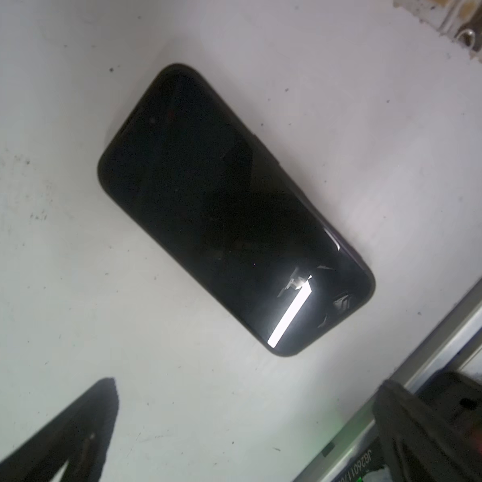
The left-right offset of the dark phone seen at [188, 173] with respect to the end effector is 26 mm left.
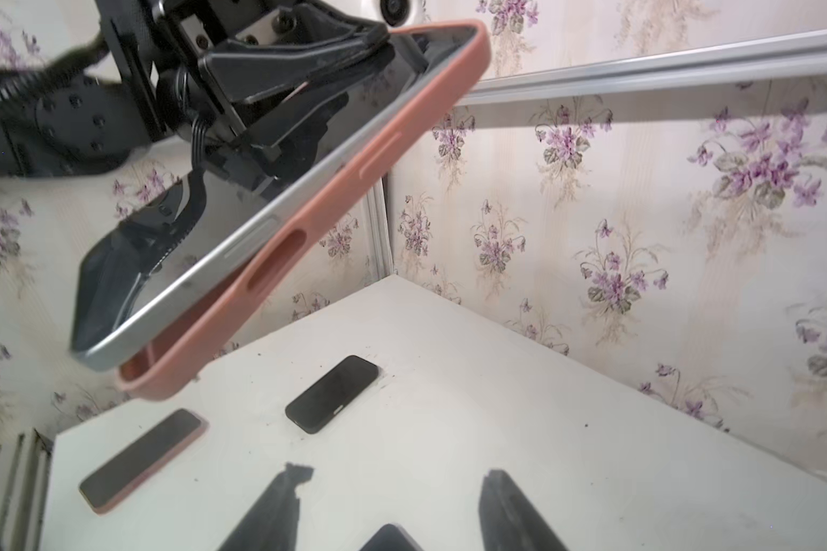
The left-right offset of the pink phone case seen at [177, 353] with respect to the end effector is 51 mm left.
